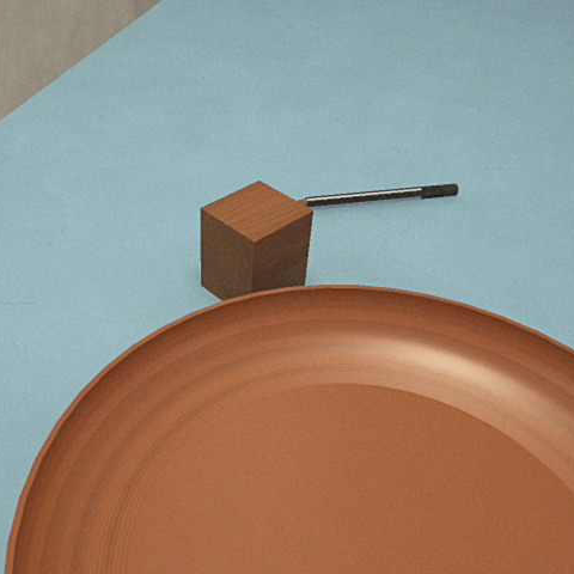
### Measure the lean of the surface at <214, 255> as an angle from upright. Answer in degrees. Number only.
0

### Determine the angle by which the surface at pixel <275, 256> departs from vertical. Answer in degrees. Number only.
0

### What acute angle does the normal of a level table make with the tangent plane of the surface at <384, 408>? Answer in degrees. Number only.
90

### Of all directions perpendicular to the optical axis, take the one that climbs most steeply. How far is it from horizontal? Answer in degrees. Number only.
51

